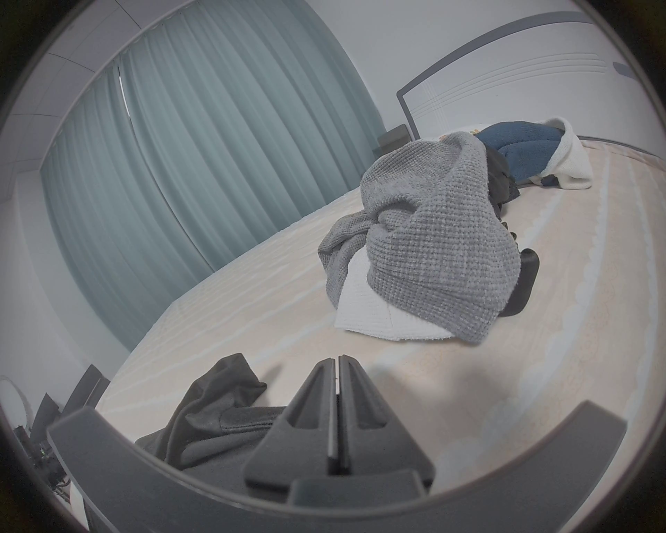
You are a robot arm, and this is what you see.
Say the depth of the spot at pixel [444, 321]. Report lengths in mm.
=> 83 mm
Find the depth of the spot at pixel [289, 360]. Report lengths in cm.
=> 15.5 cm
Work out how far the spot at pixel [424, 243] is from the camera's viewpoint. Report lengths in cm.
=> 8.4 cm
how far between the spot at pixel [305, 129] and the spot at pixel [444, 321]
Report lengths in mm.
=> 1398 mm
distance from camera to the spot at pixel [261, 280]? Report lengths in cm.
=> 38.6 cm
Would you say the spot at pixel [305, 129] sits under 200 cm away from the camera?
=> yep
